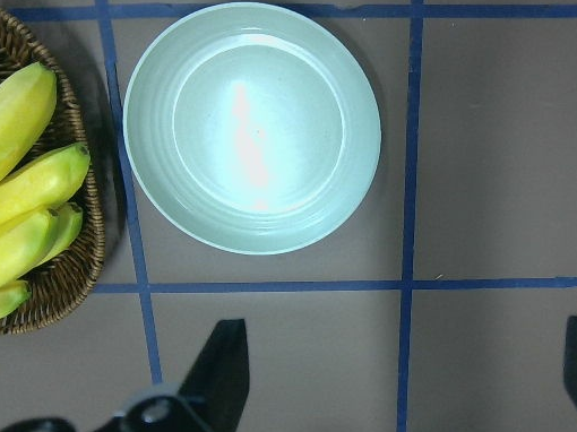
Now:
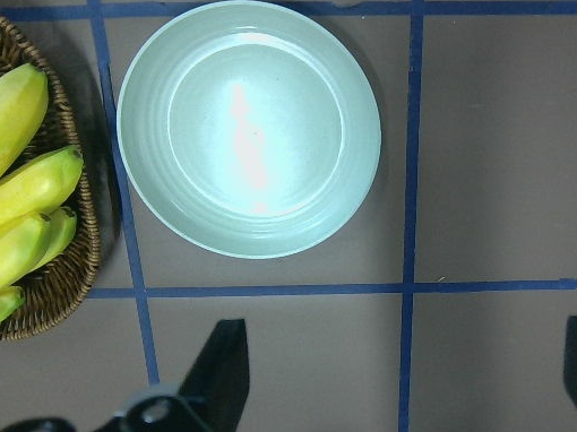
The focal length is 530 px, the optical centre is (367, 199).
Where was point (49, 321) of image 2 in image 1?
[54, 315]
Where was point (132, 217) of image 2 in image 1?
[137, 213]
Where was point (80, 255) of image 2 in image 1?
[86, 250]
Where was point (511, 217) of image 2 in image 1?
[509, 216]
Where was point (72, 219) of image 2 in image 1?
[79, 215]
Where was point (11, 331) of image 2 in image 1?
[17, 325]
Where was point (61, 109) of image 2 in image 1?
[69, 106]
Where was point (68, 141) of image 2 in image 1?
[76, 138]
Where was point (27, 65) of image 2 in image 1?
[37, 63]
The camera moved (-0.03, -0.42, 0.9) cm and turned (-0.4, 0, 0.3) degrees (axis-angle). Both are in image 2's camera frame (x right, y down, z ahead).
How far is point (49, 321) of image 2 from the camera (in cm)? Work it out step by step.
Same point in image 1: (54, 315)
Lens distortion: small
Corrected for the turn = (54, 315) rotated by (0.4, 0, -0.3) degrees = (55, 313)
Disparity in y = 313 − 321 = -8 px, too small to triangulate
Estimated depth ≈ 43.2 cm
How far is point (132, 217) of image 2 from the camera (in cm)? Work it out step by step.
Same point in image 1: (137, 213)
Lens distortion: small
Corrected for the turn = (137, 213) rotated by (0.4, 0, -0.3) degrees = (137, 211)
Disparity in y = 211 − 217 = -6 px, too small to triangulate
Estimated depth ≈ 44.5 cm
